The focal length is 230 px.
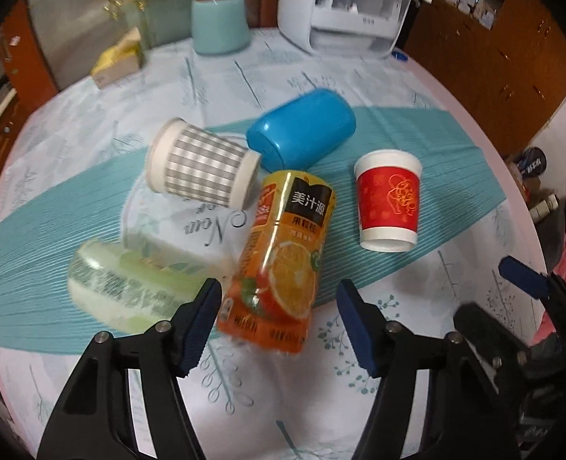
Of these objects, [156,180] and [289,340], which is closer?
[289,340]

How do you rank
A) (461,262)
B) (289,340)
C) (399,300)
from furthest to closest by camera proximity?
1. (461,262)
2. (399,300)
3. (289,340)

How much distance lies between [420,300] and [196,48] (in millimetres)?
659

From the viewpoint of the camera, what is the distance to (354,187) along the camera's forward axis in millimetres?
286

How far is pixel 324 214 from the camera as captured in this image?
0.640 feet

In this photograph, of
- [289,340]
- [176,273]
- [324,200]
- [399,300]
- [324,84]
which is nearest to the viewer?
[289,340]

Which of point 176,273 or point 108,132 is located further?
point 108,132

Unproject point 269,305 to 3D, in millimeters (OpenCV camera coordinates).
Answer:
(-9, 52, 151)

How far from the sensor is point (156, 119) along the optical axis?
0.302 m

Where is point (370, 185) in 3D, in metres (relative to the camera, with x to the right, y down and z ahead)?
(0.091, -0.045, 0.220)

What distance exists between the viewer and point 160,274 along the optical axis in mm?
163

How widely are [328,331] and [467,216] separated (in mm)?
308

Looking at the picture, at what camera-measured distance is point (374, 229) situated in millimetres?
209

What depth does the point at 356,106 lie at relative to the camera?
35.6cm

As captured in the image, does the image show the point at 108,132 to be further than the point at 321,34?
No

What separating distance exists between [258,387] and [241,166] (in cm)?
21.7

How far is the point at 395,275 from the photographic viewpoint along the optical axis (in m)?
0.246

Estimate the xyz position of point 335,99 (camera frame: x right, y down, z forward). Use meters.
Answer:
(0.066, -0.162, 0.244)

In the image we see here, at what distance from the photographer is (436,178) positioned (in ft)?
1.032

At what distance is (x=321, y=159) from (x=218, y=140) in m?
0.149

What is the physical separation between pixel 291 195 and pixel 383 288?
0.155m

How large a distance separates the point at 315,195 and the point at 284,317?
102mm

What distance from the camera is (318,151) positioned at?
0.256 meters
